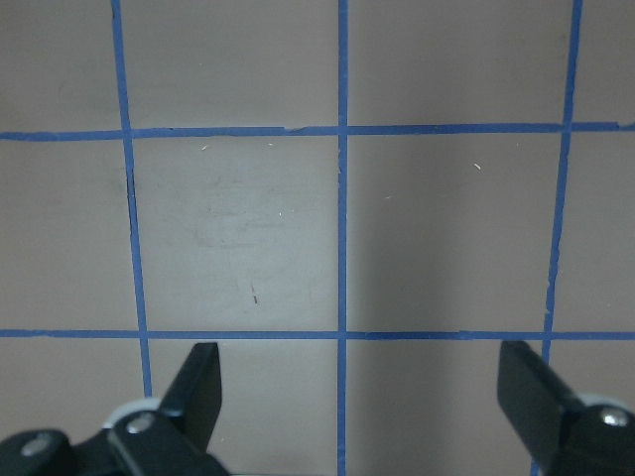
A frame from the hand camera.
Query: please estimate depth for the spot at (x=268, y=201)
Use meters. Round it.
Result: Close to 0.53 m.
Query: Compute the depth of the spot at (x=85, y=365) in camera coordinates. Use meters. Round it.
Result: I'd say 0.58 m.
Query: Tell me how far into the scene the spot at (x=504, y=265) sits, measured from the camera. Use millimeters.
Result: Around 532 mm.
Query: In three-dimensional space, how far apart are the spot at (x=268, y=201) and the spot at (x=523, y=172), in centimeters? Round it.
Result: Straight line: 29 cm.
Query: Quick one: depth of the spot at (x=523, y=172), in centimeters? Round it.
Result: I'd estimate 51 cm.
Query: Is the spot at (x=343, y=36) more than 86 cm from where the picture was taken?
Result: no
